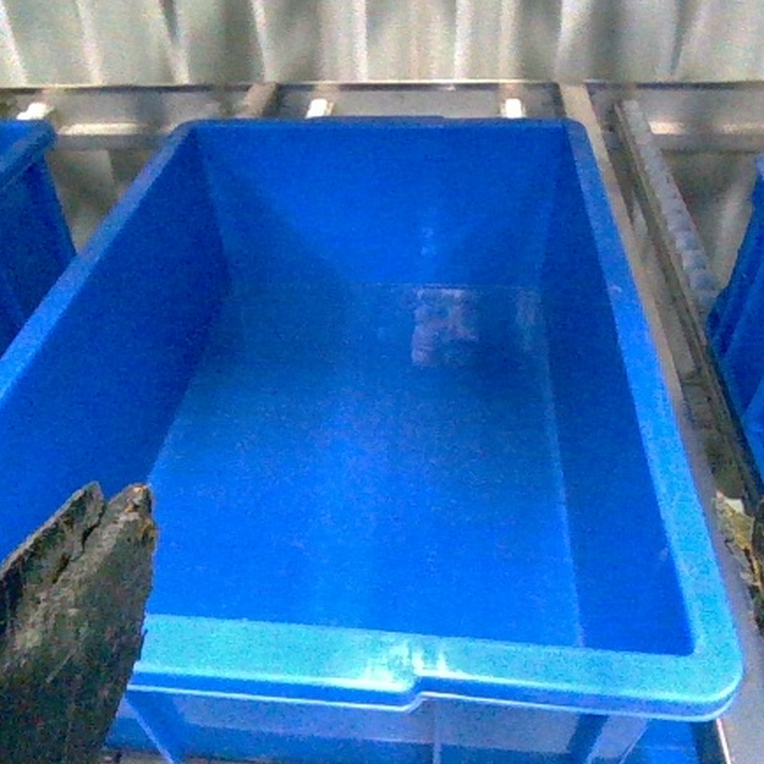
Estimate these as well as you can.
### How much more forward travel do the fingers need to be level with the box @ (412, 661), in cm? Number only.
7.9

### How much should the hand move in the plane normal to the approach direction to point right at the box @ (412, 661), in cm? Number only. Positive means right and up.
(-0.2, -14.2)

